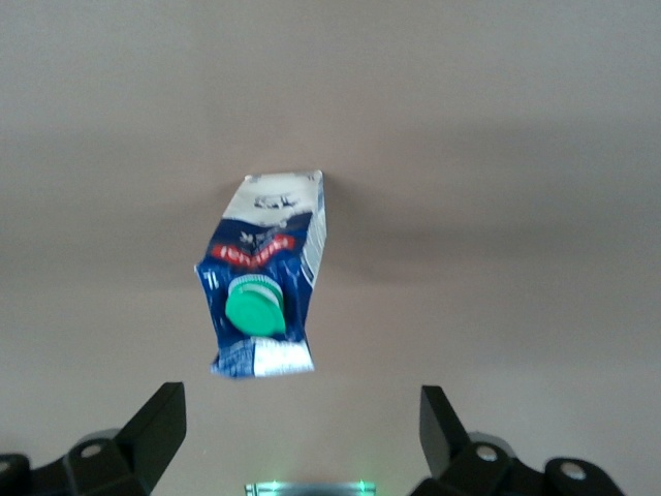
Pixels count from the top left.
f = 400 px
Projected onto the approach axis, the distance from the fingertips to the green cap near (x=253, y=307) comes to 5.4 cm.
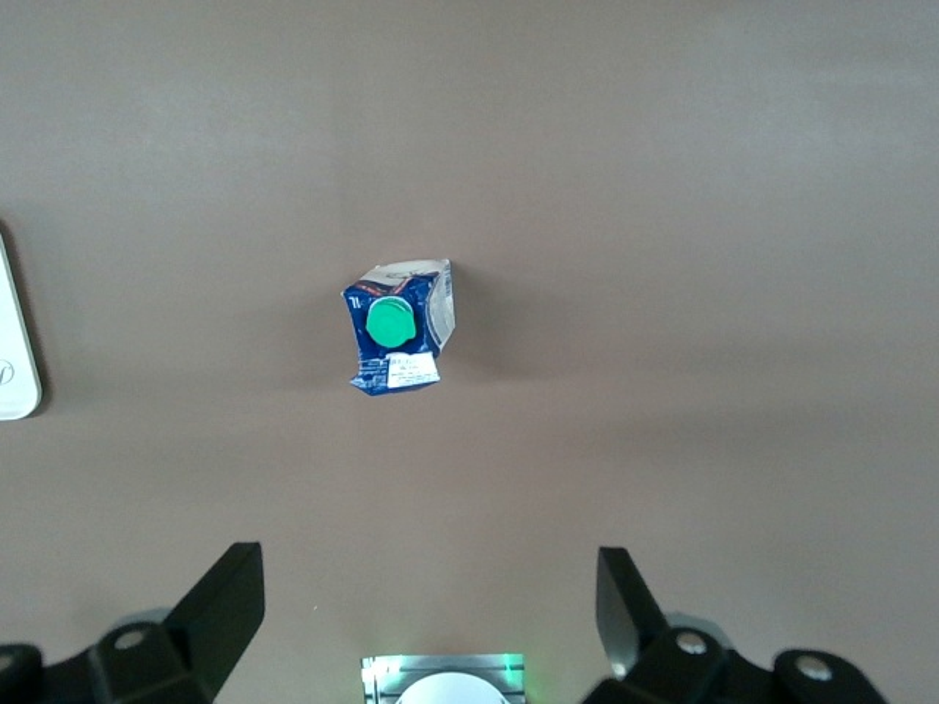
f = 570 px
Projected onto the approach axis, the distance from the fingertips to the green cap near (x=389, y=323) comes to 22.4 cm.
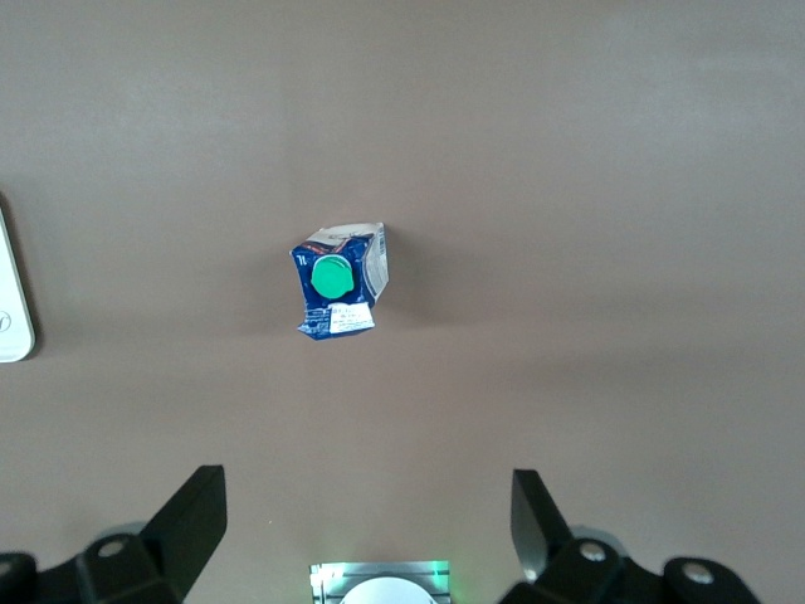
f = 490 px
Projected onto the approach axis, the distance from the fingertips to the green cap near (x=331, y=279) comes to 22.5 cm.
